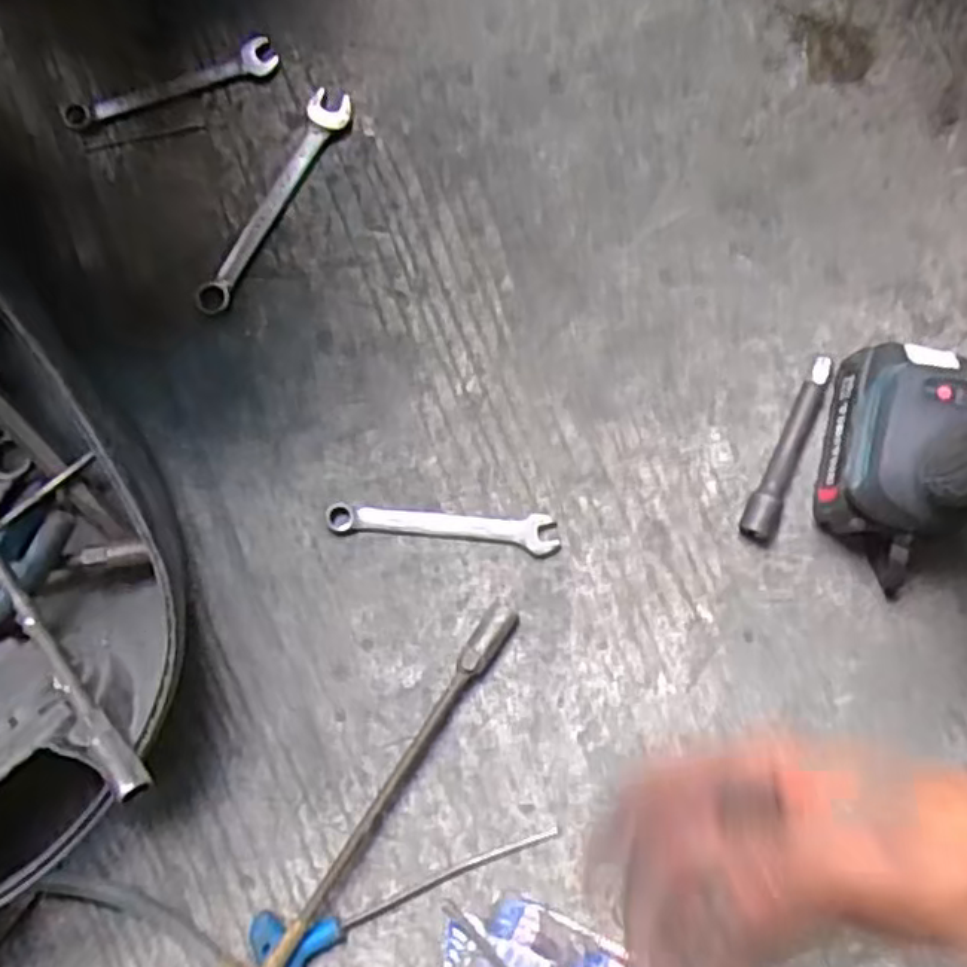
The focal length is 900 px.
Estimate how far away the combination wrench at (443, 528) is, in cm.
58.9
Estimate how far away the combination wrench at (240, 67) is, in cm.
61.5
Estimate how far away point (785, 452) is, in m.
0.572
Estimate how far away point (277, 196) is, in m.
0.601
